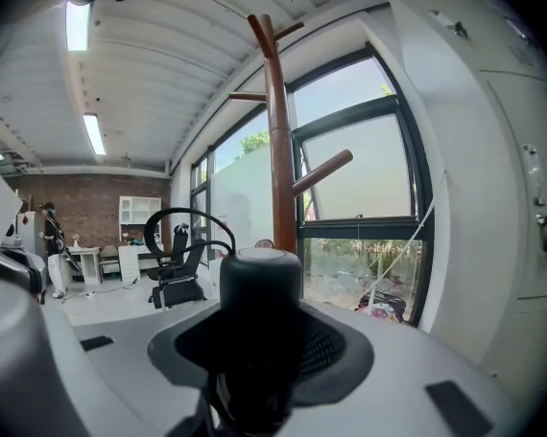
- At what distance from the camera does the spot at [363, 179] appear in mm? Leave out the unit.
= 949
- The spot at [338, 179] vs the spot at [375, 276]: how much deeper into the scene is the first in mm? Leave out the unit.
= 248
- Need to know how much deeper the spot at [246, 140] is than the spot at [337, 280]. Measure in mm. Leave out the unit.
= 768
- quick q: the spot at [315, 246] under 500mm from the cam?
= No
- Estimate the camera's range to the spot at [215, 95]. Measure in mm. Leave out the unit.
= 1487
